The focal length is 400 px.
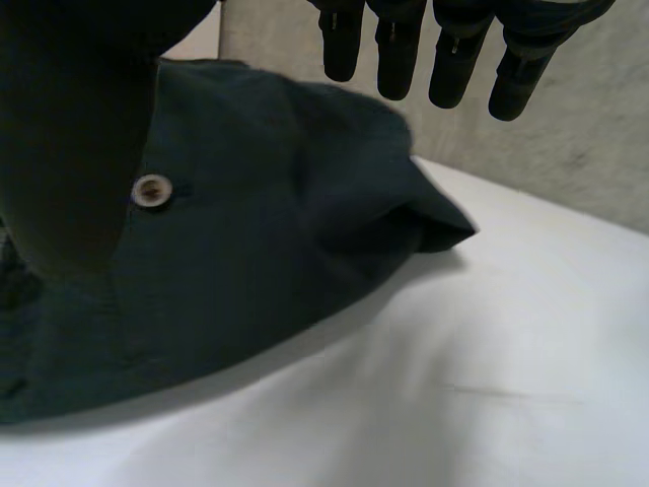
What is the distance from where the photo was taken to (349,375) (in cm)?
21.3

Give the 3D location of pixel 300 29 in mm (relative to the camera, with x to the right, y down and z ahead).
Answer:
(-41, -424, 802)

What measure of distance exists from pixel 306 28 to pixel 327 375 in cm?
76.5

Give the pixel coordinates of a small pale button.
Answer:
(152, 189)

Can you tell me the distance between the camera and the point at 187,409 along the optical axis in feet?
0.588

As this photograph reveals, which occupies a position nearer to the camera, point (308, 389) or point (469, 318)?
point (308, 389)

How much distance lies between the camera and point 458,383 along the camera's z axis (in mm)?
221

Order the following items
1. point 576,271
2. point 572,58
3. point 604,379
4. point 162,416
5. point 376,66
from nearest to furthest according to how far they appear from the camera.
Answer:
point 162,416, point 604,379, point 576,271, point 572,58, point 376,66

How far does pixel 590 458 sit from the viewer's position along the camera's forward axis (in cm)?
19.1

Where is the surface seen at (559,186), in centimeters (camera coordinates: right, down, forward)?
(36.8, -8.3, 61.2)

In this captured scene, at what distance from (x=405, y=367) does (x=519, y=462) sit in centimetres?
6.8

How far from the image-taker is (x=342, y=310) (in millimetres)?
261

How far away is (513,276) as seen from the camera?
0.350 m

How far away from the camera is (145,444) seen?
0.163 m

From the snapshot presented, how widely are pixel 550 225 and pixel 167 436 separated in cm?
50.6

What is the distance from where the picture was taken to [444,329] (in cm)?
26.3

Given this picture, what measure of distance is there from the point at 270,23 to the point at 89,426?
2.826ft

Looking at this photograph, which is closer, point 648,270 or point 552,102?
point 648,270
